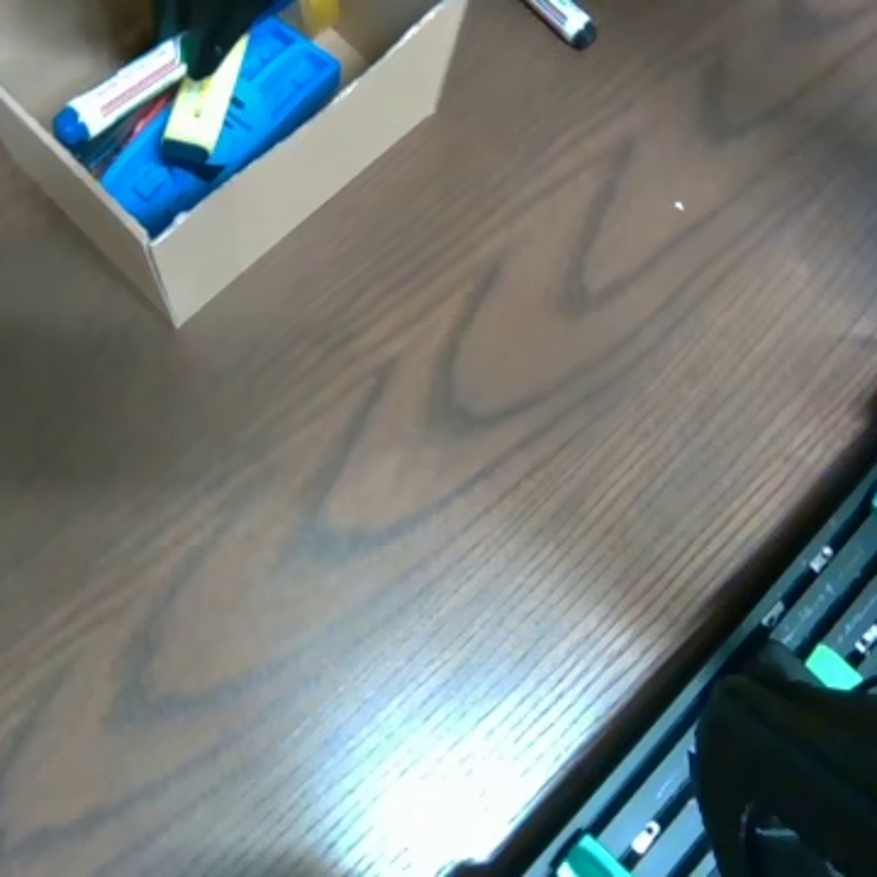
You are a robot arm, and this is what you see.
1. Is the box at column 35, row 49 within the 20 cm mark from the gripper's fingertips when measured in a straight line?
no
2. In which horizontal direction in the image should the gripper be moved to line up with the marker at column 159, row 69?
left
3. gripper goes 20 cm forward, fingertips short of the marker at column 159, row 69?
yes
